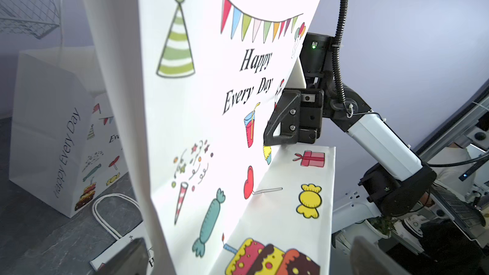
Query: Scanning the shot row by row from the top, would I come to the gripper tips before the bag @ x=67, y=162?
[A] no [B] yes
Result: [A] no
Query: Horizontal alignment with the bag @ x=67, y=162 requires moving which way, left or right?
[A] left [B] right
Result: [A] left
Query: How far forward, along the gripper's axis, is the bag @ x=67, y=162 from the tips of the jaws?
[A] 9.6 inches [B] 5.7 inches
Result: [A] 9.6 inches
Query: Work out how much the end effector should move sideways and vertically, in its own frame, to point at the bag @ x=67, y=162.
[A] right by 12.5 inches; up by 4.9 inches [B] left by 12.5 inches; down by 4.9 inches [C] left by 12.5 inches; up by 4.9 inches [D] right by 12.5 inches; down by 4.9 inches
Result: [B] left by 12.5 inches; down by 4.9 inches
